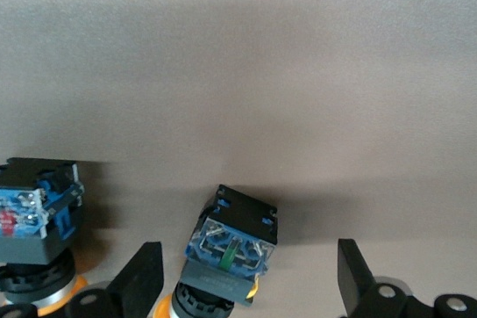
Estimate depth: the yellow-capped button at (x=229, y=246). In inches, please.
5.5
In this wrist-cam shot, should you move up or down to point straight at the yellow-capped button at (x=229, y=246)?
up
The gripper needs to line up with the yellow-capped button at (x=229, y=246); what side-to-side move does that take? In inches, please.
left 0.3
